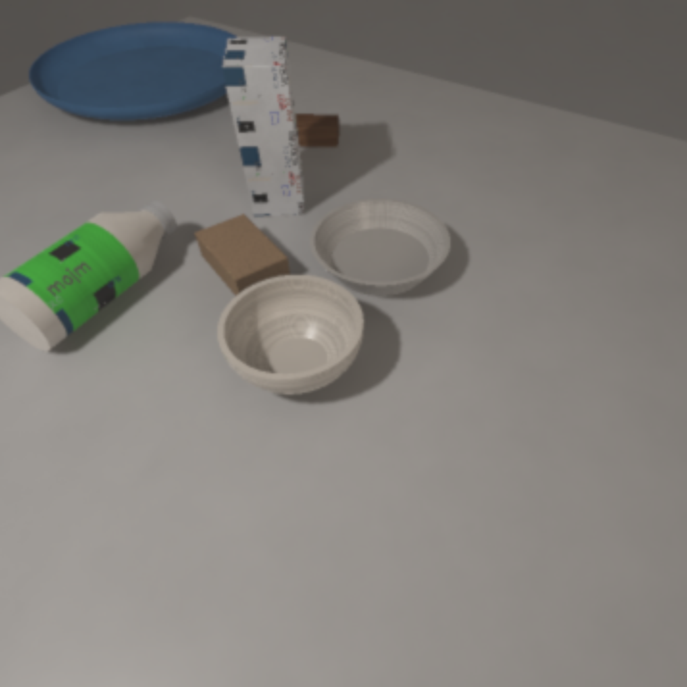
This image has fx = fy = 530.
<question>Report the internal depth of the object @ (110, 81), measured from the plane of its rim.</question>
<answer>2.4 centimetres</answer>
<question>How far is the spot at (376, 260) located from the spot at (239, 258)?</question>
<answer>11.7 centimetres</answer>
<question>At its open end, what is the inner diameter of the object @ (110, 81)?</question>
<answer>26.7 centimetres</answer>
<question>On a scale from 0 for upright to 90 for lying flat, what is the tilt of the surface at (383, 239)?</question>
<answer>90°</answer>
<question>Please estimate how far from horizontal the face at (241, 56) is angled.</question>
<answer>1°</answer>
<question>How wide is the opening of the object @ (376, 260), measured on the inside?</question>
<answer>11.3 centimetres</answer>
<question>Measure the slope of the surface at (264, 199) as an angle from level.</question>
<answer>90°</answer>
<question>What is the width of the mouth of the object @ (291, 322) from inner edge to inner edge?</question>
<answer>9.2 centimetres</answer>
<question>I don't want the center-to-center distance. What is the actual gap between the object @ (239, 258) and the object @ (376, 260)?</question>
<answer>2.1 centimetres</answer>
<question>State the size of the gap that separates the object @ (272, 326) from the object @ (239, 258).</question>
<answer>3.3 centimetres</answer>
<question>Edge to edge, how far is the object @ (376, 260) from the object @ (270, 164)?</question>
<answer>4.6 centimetres</answer>
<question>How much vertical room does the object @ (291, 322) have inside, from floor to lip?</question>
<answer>4.0 centimetres</answer>
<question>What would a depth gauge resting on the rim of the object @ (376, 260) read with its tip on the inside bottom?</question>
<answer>2.1 centimetres</answer>
